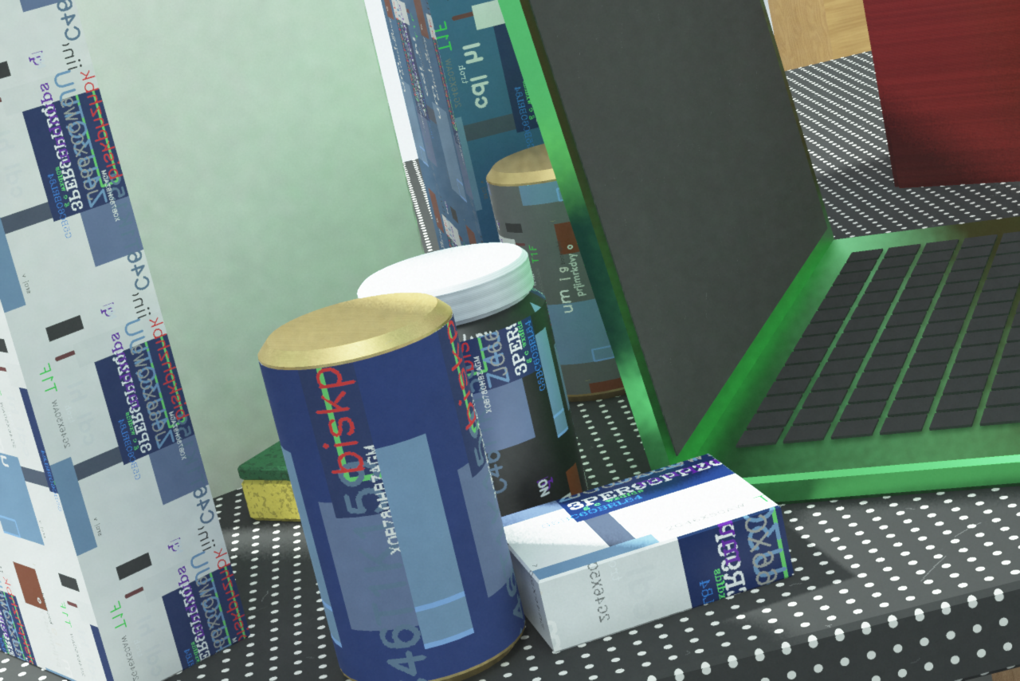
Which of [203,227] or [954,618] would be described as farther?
[203,227]

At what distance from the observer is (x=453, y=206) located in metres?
1.099

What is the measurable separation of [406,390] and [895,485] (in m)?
0.203

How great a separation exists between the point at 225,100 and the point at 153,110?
0.034 m

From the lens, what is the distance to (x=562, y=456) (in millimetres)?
776

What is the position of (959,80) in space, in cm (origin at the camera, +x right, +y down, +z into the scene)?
(25.3, -14.6, 115.3)

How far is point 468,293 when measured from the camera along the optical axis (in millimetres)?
746

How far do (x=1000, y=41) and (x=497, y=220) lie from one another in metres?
0.353

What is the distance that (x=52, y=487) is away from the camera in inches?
27.88

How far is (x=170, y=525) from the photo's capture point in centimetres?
73.6

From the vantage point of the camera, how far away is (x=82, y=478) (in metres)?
0.712

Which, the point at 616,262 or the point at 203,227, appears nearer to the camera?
the point at 616,262

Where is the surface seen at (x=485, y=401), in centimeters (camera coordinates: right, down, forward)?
(-0.9, 2.2, 75.4)

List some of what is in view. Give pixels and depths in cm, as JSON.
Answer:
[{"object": "laptop", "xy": [763, 266], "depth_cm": 94.5}]

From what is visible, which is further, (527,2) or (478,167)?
(478,167)

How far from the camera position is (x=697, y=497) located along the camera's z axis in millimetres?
722

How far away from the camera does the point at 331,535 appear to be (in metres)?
0.671

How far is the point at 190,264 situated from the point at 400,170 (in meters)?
0.110
